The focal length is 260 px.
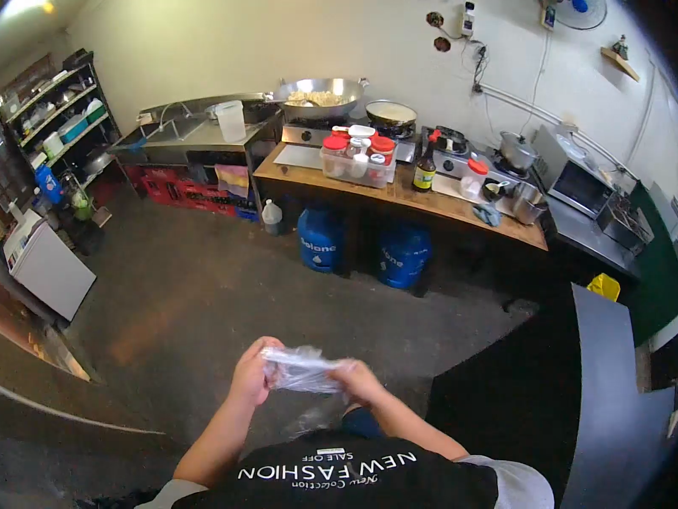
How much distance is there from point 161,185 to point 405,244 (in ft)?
7.26

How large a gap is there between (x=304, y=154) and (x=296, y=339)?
1.05 metres

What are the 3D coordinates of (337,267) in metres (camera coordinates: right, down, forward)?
(-0.011, 0.082, 1.652)

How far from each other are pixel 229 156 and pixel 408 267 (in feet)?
4.42

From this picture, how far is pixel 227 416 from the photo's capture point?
31.4 cm

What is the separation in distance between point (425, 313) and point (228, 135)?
1589 mm

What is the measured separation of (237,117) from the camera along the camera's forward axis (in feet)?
4.35

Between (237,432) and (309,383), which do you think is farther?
(309,383)

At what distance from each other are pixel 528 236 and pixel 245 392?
4.119 ft

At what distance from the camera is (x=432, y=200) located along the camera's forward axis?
43.28 inches

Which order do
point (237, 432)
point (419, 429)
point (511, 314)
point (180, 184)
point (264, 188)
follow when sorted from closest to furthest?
point (237, 432) → point (419, 429) → point (511, 314) → point (264, 188) → point (180, 184)

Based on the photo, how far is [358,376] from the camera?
42.0 centimetres

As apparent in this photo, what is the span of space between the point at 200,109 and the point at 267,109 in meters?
0.78

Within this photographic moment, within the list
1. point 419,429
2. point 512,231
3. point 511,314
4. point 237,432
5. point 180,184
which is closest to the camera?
point 237,432

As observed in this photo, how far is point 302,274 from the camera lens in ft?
5.76

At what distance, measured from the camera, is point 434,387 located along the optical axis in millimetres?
1208

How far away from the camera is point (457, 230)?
1.38 metres

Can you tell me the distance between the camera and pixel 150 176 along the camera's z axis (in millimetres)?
1925

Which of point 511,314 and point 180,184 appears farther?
point 180,184

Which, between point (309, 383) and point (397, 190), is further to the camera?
point (397, 190)

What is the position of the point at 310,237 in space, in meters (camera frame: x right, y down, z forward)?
(-0.179, -0.105, 1.618)

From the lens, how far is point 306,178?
1168mm

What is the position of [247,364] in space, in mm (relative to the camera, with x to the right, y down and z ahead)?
(-140, 172, 364)
